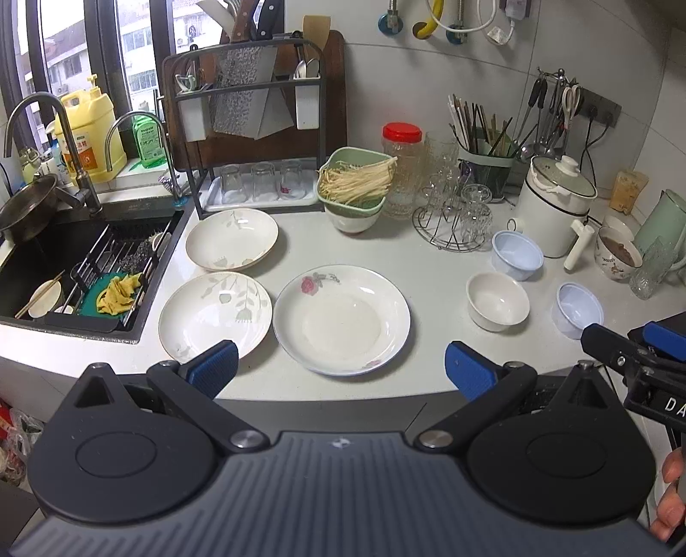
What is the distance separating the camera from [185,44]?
637 millimetres

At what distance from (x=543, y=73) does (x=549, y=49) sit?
0.10 m

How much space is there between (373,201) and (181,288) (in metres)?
0.37

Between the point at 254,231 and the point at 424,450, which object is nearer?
the point at 424,450

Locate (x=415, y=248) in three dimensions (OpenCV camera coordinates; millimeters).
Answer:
(145, -41, 625)

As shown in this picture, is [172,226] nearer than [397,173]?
No

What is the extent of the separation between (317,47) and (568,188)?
1.771 feet

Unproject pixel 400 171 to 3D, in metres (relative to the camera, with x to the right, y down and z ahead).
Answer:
(0.115, -0.194, 0.610)

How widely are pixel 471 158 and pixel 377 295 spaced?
1.375 ft

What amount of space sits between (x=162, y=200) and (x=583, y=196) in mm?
980

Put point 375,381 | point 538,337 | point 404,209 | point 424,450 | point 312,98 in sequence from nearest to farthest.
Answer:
point 424,450 < point 375,381 < point 538,337 < point 312,98 < point 404,209

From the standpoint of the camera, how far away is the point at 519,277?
55.7 centimetres

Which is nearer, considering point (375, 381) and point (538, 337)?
point (375, 381)

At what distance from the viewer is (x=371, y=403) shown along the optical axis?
16.17 inches

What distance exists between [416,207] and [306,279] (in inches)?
13.44

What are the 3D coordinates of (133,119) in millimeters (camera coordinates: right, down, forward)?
(-573, -413, 676)

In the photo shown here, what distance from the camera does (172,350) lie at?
16.16 inches

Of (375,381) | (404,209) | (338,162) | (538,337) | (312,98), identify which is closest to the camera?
(375,381)

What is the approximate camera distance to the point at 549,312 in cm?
51.5

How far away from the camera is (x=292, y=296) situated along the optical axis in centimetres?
49.7

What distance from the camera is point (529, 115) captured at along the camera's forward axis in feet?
2.23

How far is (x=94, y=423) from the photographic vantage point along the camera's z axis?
51mm

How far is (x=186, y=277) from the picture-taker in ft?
1.79
